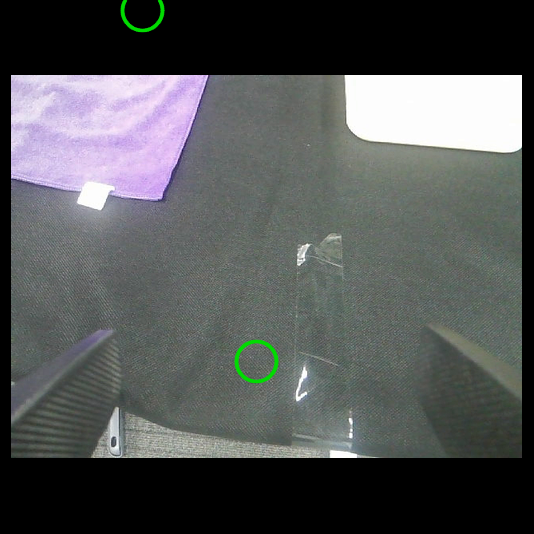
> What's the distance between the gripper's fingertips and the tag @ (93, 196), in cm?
35.2 cm
